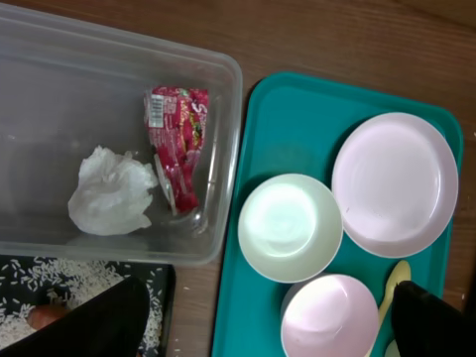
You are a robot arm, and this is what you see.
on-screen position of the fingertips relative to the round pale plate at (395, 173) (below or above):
below
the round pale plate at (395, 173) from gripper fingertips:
37.8 centimetres
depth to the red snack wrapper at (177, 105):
34.6 centimetres
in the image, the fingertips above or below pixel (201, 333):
above
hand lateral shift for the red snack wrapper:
left: 10.1 centimetres
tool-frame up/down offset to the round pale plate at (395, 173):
down: 11.0 centimetres
